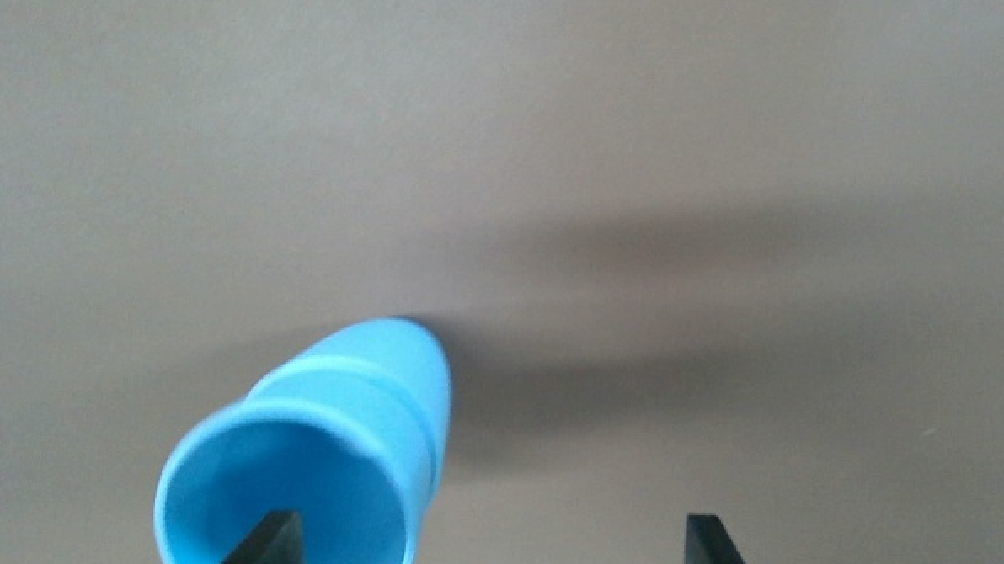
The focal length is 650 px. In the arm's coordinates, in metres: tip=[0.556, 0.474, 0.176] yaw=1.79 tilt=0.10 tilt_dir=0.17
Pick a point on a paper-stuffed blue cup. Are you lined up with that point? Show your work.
Paper-stuffed blue cup: at (320, 404)
Where the gripper would land: (520, 335)
Error right in the image ≈ -0.056 m
Error up in the image ≈ 0.019 m (as if seen from straight overhead; perspective puts the point's pixel below the landing spot)
Image right, in the arm's axes = (cos(yaw), sin(yaw)) = (cos(1.79), sin(1.79)) = (-0.217, 0.976)
Image up, in the arm's axes = (-sin(yaw), cos(yaw)) = (-0.976, -0.217)
Move = error right × image right + error up × image up = -0.056 × (-0.217, 0.976) + 0.019 × (-0.976, -0.217) = (-0.006, -0.059) m
Target = tip + move = (0.556, 0.474) + (-0.006, -0.059) = (0.550, 0.415) m
Length of the move = √((-0.006)² + (-0.059)²) = 0.059 m
Lined up (within 0.02 m)? 0.059 ≥ 0.02, so no
